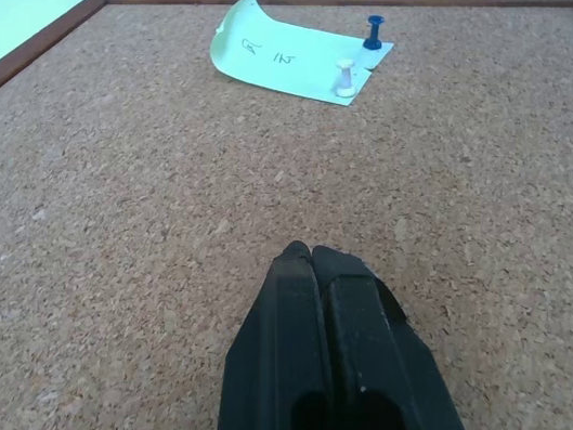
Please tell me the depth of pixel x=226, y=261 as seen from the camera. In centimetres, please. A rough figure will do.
11 cm
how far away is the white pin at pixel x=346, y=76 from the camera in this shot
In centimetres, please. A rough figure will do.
16 cm
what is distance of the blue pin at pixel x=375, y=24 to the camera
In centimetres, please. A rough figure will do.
18 cm
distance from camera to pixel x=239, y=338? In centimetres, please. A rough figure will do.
8 cm
